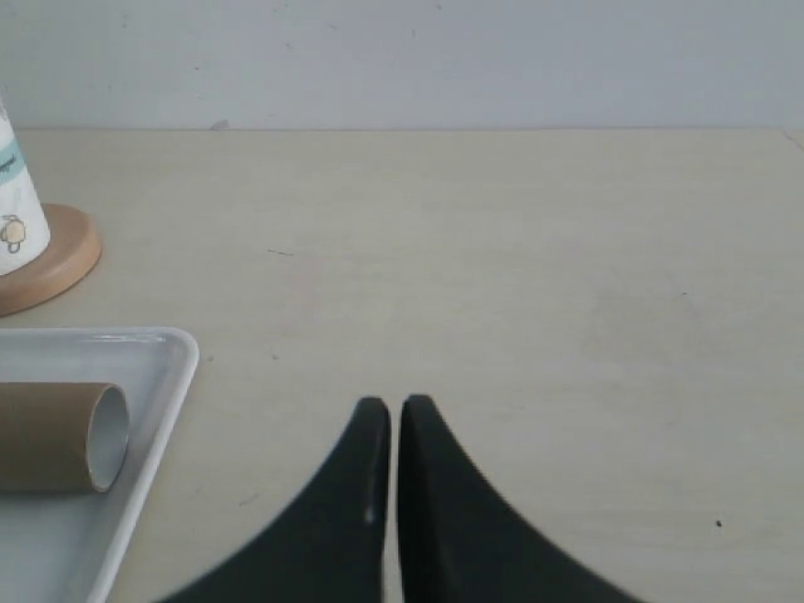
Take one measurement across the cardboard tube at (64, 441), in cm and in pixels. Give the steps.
Physical size: about 5.1 cm
Endpoints: (64, 383), (64, 491)
Apparent size = 491 - 383 = 108 px
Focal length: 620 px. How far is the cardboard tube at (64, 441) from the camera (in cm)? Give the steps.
Distance from the camera = focal length * physical size / apparent size = 620 * 5.1 / 108 = 29.3 cm
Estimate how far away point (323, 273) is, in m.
0.461
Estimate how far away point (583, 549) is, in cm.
28.3
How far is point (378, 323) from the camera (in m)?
0.413
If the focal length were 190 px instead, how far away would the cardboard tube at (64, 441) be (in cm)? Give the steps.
Distance from the camera = focal length * physical size / apparent size = 190 * 5.1 / 108 = 9.0 cm
